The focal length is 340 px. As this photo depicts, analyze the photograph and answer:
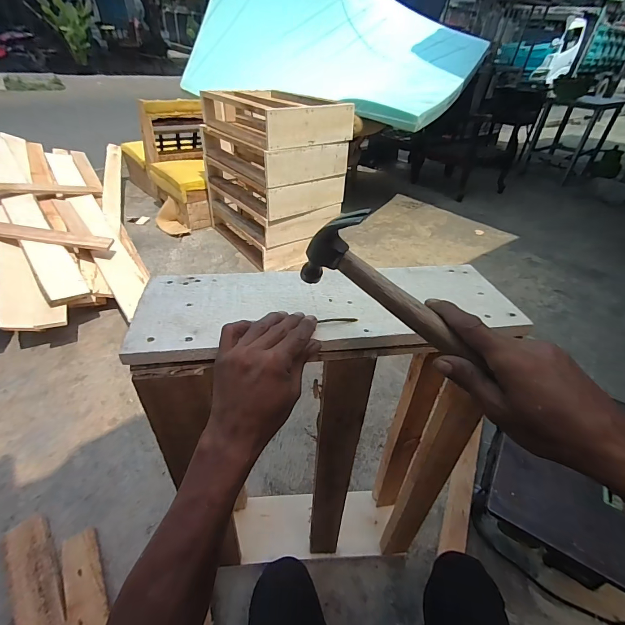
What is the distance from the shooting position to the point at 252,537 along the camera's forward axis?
0.819 meters

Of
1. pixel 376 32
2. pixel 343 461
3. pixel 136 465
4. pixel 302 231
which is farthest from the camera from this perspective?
pixel 376 32

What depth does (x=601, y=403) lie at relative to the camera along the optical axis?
0.785 feet

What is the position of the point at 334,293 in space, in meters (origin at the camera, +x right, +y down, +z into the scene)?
(0.029, -0.025, 0.450)

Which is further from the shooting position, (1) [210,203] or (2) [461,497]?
(1) [210,203]

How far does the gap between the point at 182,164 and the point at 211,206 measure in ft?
1.548

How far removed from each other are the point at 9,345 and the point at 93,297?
1.059 feet

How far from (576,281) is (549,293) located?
194mm

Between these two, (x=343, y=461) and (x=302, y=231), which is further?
(x=302, y=231)

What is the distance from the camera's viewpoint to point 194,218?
2033 millimetres

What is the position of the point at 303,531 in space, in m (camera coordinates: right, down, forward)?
(-0.022, 0.521, 0.811)

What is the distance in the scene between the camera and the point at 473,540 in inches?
32.53

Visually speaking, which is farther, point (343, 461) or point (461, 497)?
point (461, 497)

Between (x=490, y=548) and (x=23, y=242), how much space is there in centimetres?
188.0

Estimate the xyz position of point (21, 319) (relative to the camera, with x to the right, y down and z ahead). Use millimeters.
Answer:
(-987, 25, 1160)

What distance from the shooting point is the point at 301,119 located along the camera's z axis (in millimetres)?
1397

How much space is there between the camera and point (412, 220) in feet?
7.554

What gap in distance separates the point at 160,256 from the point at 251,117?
878 mm

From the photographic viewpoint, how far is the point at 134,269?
1.587m

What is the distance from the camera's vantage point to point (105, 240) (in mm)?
1499

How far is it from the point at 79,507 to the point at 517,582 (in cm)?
105.3

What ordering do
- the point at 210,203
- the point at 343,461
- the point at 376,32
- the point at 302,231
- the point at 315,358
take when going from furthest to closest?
the point at 376,32, the point at 210,203, the point at 302,231, the point at 343,461, the point at 315,358

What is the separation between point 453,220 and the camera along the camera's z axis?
2301 mm
